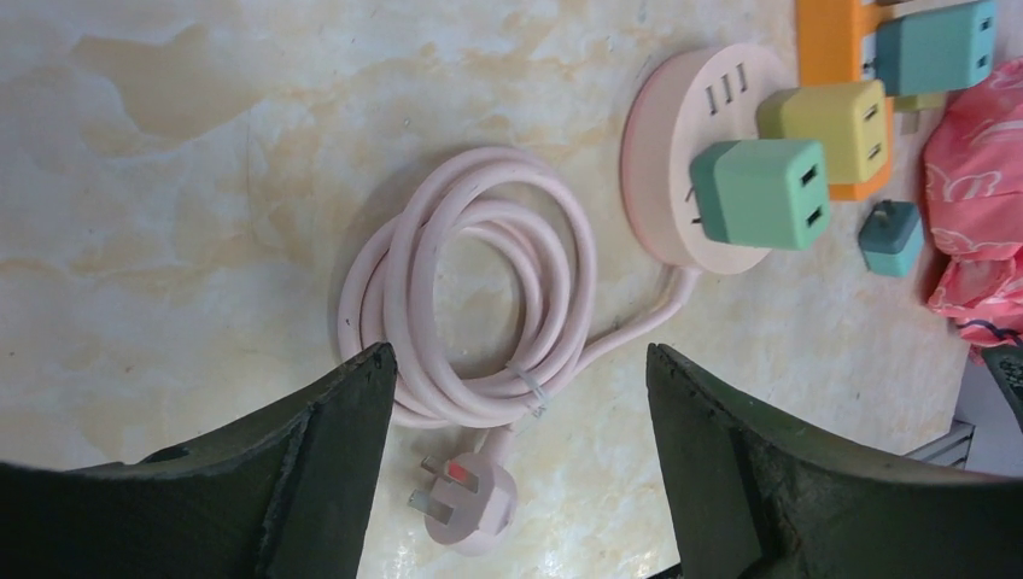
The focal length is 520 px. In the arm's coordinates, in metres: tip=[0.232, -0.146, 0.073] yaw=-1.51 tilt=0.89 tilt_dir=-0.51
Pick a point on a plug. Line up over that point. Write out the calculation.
Plug: pixel (467, 506)
Where the gripper would land: (429, 318)
Gap right in the image ≈ 0.003 m
Gap up in the image ≈ -0.066 m
Image right, in the arm's axes = (cos(yaw), sin(yaw)) = (cos(-1.51), sin(-1.51)) = (0.061, -0.998)
Image up, in the arm's axes = (-sin(yaw), cos(yaw)) = (0.998, 0.061)
Move = gap right × image right + gap up × image up = 0.003 × (0.061, -0.998) + (-0.066) × (0.998, 0.061) = (-0.066, -0.007) m
New position = tip + move = (0.232, -0.146) + (-0.066, -0.007) = (0.166, -0.153) m
Length of the move = √((-0.066)² + (-0.007)²) = 0.066 m
Lined up already (within 0.02 m)? 0.066 ≥ 0.02, so no
